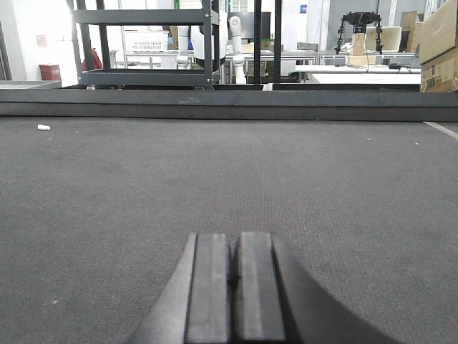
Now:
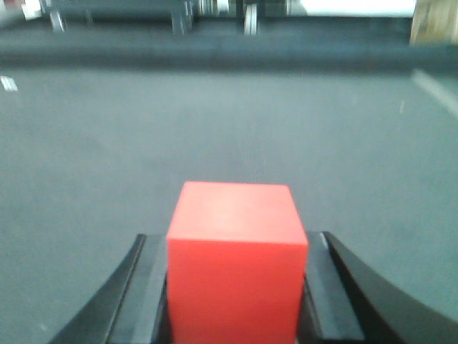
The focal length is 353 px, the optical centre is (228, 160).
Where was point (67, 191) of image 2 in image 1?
[89, 200]
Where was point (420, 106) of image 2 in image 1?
[435, 144]
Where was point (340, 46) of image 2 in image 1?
[352, 95]
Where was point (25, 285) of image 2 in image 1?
[40, 268]
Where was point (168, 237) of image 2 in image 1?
moved
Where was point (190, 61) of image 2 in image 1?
[211, 111]
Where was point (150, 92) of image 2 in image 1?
[172, 133]
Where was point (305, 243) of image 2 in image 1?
moved
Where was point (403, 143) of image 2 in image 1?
[421, 170]
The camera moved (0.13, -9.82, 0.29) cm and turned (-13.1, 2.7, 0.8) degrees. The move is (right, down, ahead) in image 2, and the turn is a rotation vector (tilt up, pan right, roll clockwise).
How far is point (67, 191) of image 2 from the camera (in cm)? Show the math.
Match in image 1: (89, 200)
Lens distortion: small
Corrected for the turn = (89, 200) rotated by (13.1, -2.7, -0.8) degrees = (69, 121)
Disparity in y = 121 - 191 = -70 px
Pixels from centre = 121 - 160 = -39 px
Depth = (focal length · move down - pixels from centre · move ahead) / disparity = (353 · (-9.82) - (-39) · 0.29) / (-70) = (-3466.46 - (-11.31)) / (-70) = -3455.15 / (-70) = 49.4 cm
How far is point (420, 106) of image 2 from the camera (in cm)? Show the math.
Match in image 1: (435, 144)
Lens distortion: small
Corrected for the turn = (435, 144) rotated by (13.1, -2.7, -0.8) degrees = (420, 59)
Disparity in y = 59 - 106 = -47 px
Pixels from centre = 59 - 160 = -101 px
Depth = (focal length · move down - pixels from centre · move ahead) / disparity = (353 · (-9.82) - (-101) · 0.29) / (-47) = (-3466.46 - (-29.29)) / (-47) = -3437.17 / (-47) = 73.1 cm
